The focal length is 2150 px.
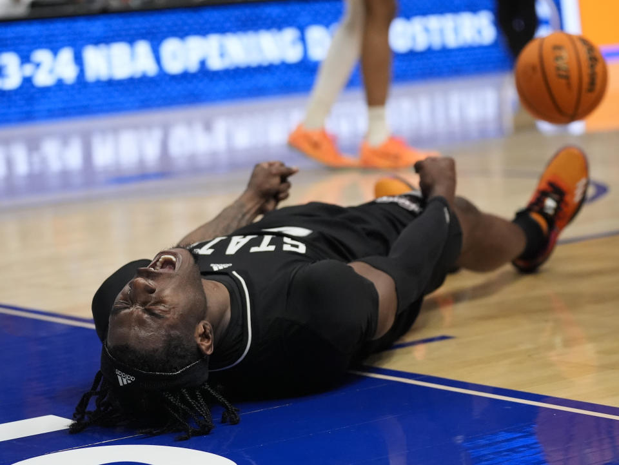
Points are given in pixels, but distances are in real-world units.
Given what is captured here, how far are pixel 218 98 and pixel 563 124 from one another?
13631mm

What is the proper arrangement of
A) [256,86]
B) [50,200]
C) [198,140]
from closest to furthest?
1. [50,200]
2. [198,140]
3. [256,86]

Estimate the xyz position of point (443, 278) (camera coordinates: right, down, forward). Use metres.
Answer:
(0.35, 0.12, 5.54)

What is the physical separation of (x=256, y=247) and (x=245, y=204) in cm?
130

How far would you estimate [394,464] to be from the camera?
370 cm

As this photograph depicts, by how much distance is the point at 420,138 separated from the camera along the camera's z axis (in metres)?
15.3

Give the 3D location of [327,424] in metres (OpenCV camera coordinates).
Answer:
(0.04, 0.37, 4.19)

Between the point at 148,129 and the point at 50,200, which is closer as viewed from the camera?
the point at 50,200

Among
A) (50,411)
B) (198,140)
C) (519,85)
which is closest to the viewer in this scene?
(50,411)

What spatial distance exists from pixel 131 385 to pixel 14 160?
11546 millimetres

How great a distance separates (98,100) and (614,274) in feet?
49.0

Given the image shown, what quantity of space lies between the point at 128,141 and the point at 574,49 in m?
8.54

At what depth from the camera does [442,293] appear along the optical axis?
21.5 feet

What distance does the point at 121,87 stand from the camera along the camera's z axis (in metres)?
21.4

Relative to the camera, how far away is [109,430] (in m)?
4.28

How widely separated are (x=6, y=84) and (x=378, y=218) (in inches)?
572

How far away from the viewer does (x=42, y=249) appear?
8687mm

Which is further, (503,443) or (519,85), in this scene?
(519,85)

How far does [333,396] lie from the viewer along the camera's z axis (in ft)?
15.0

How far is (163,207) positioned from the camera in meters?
10.4

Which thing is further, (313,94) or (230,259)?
(313,94)

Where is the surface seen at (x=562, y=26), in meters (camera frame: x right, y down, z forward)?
(3.11, -2.53, 26.37)

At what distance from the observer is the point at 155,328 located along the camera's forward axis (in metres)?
3.97
